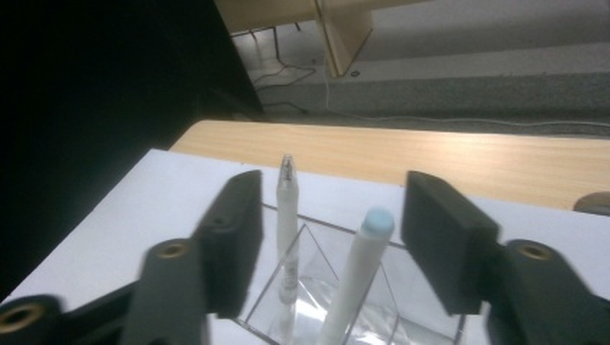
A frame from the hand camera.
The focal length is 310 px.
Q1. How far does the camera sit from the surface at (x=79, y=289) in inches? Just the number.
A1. 13

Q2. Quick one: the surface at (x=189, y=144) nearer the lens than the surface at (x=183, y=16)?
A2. yes

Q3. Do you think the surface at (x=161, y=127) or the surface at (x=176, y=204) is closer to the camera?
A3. surface at (x=176, y=204)

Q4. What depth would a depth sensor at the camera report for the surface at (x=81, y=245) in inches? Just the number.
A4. 15

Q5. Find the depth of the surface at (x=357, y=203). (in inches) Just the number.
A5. 12

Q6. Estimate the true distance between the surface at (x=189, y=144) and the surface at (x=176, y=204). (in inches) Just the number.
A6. 6

